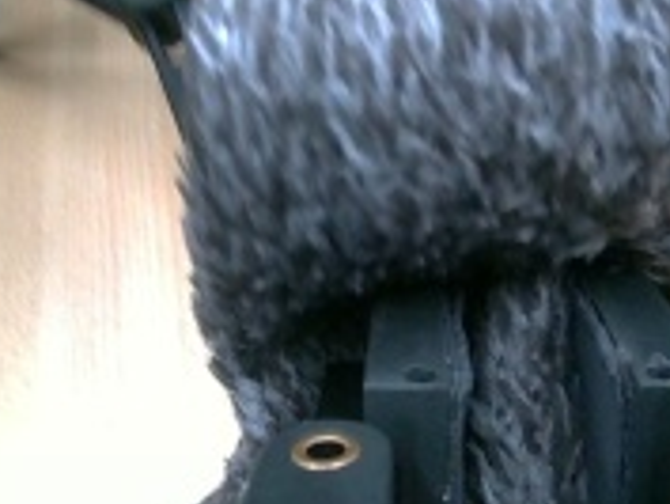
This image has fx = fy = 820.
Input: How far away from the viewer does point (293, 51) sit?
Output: 8.0 cm or so.
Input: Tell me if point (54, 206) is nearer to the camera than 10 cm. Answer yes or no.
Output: no
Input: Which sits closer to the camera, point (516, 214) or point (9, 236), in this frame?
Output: Point (516, 214) is nearer the lens.
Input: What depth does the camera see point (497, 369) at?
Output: 8.7 cm.
